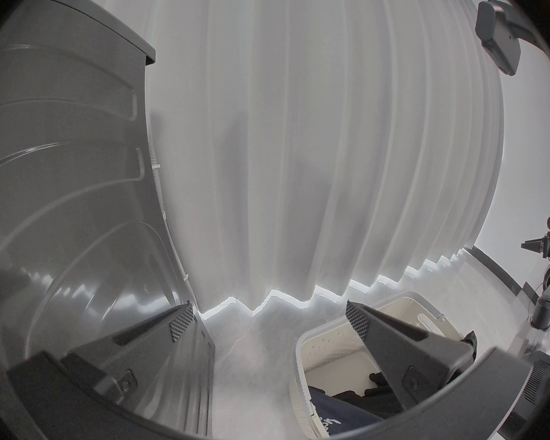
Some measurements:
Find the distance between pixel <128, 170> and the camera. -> 6.2 in
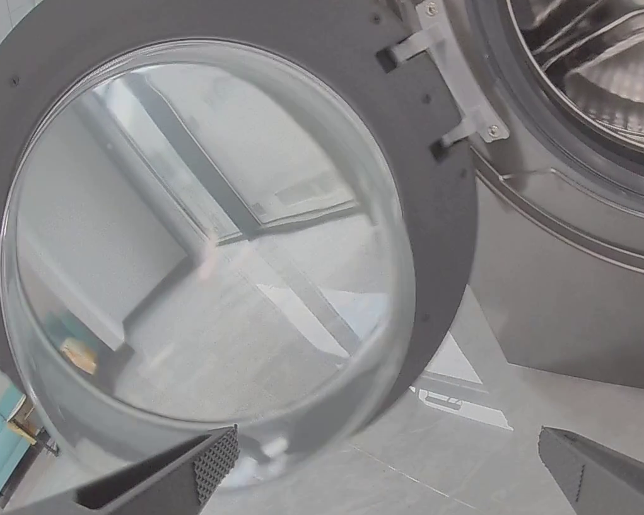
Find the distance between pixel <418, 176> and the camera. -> 9.6 in
